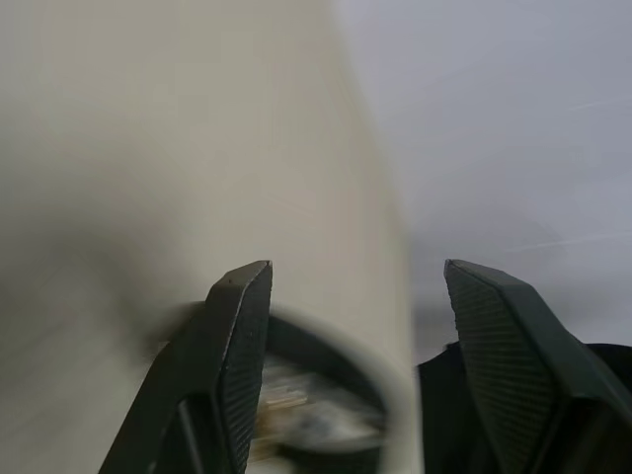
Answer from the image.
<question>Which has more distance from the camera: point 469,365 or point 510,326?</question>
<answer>point 469,365</answer>
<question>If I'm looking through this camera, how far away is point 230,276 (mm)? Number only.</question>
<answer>85</answer>
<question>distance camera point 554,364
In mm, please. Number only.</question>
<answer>61</answer>
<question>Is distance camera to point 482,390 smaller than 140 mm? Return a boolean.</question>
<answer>true</answer>
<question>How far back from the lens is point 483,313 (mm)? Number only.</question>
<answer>81</answer>
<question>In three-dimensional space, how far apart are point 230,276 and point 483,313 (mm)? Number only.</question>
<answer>54</answer>
